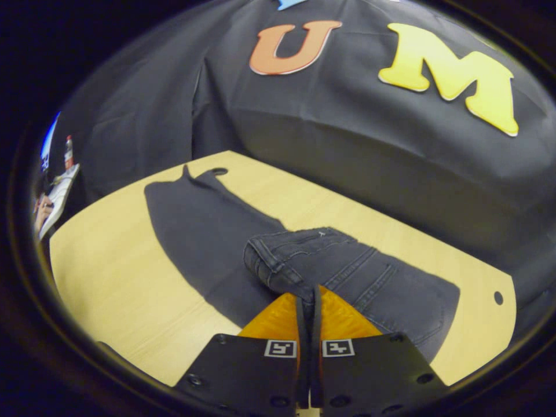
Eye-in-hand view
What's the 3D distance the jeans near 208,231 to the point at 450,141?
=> It's about 60.9 cm.
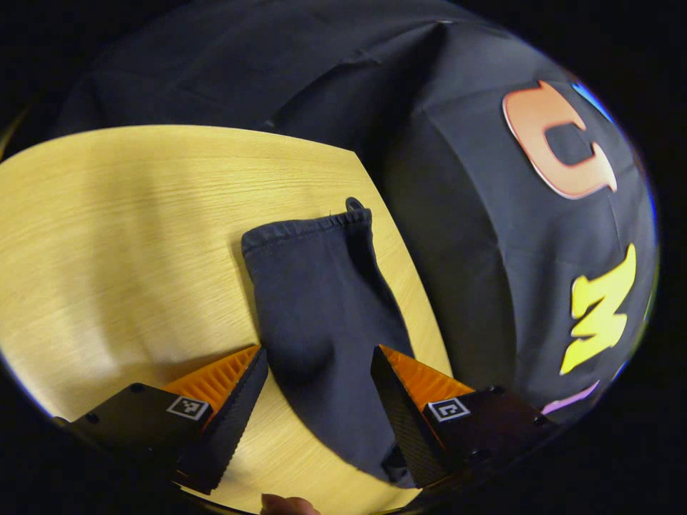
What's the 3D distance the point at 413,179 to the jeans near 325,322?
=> It's about 41.0 cm.
